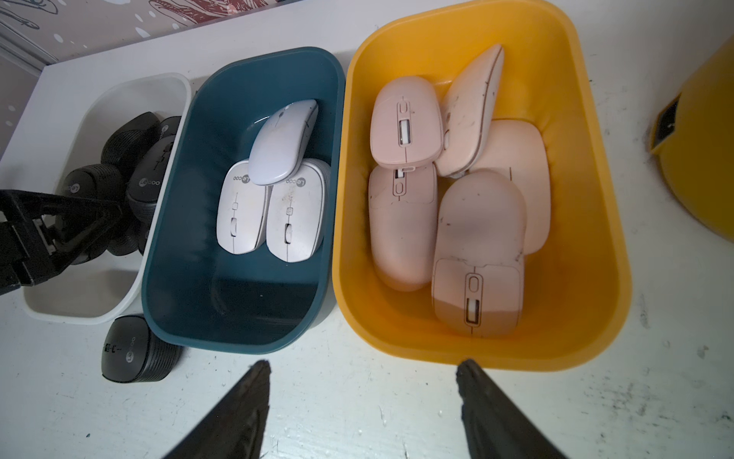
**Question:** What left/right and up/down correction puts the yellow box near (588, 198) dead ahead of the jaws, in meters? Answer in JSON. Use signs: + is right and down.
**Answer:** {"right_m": 0.136, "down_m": -0.032}

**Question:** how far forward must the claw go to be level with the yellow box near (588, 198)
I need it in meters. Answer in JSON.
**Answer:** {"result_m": 0.087}

